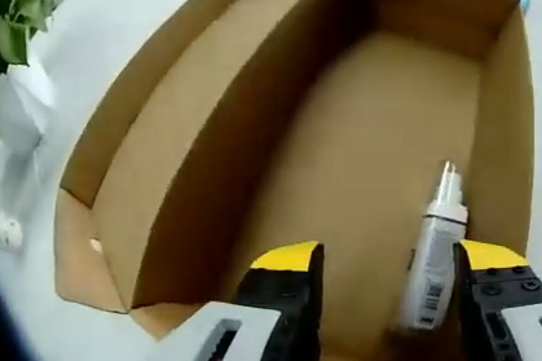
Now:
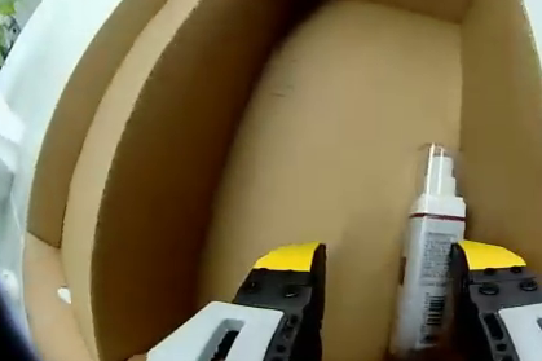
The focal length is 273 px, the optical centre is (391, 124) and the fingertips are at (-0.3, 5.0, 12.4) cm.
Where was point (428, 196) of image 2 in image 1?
[439, 201]
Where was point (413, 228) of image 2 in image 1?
[424, 226]
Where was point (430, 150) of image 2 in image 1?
[444, 166]
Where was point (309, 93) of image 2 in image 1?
[348, 111]
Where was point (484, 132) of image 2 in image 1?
[491, 154]
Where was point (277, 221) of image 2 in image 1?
[308, 215]
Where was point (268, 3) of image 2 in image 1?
[320, 31]
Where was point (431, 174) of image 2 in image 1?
[443, 185]
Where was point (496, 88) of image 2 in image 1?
[503, 119]
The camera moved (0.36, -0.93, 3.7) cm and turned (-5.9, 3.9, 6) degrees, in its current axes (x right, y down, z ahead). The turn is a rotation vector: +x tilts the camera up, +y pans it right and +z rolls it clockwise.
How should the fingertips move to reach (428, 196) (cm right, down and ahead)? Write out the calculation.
Match in image 1: (439, 201)
Lens distortion: small
Without the rotation = (439, 201) rotated by (5.9, -3.9, -6) degrees = (425, 167)
Parallax in y = 167 - 196 = -29 px
Pixels from centre = 167 - 124 = 43 px
Depth = (focal length · move down - pixels from centre · move ahead) / parallax = (273 · (-0.93) - 43 · 3.7) / (-29) = (-253.89 - 159.1) / (-29) = -412.99 / (-29) = 14.2 cm
Right of the camera = (x - centre x) · depth / focal length = (428 - 391) · 14.2 / 273 = 1.9 cm
Down from the camera = (y - centre y) · depth / focal length = (196 - 124) · 14.2 / 273 = 3.7 cm
From the fingertips = (right, down, depth) - fingertips = (1.9, 3.7, 14.2) - (-0.3, 5.0, 12.4) = (2.2, -1.3, 1.8) cm
Between the fingers? no
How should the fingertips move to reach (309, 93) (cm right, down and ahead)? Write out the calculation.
Match in image 1: (348, 111)
Lens distortion: too large to triangulate
Depth by eye ≈ 17.7 cm
Right of the camera ≈ -5.5 cm
Down from the camera ≈ -2.1 cm
From the fingertips = (right, down, depth) - fingertips = (-5.5, -2.1, 17.7) - (-0.3, 5.0, 12.4) = (-5.2, -7.1, 5.3) cm
Between the fingers? no
